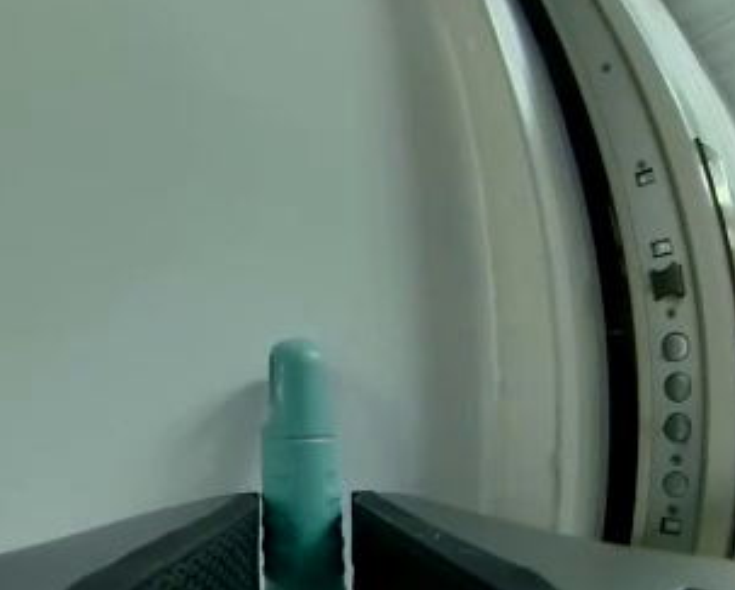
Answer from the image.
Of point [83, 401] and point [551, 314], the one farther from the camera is point [551, 314].
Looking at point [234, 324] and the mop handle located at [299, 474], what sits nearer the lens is the mop handle located at [299, 474].
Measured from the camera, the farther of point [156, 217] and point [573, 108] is point [573, 108].
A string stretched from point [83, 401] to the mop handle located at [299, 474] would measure 7.4 cm.
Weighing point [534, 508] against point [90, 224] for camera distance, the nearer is point [90, 224].
